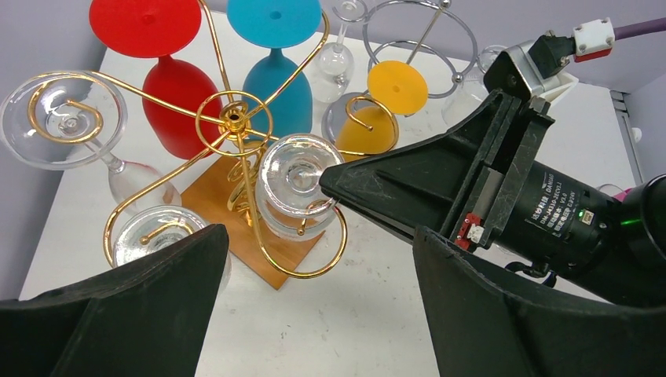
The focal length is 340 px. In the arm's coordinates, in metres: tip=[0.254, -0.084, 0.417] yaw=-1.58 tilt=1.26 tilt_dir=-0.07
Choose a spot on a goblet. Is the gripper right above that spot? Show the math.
Goblet: pixel (61, 133)
Where the gripper would land: (275, 296)
Error right in the picture ~ -0.155 m
Error up in the picture ~ 0.070 m
Picture right, in the arm's axes = (cos(yaw), sin(yaw)) = (cos(-1.58), sin(-1.58)) = (-0.009, -1.000)
Picture up, in the arm's axes = (-sin(yaw), cos(yaw)) = (1.000, -0.009)
Move = error right * picture right + error up * picture up = -0.155 * (-0.009, -1.000) + 0.070 * (1.000, -0.009) = (0.071, 0.154) m
Goal = tip + move = (0.254, -0.084) + (0.071, 0.154) = (0.325, 0.070) m
Length of the move = sqrt(0.071**2 + 0.154**2) = 0.170 m
Lined up (within 0.02 m)? 0.170 >= 0.02, so no
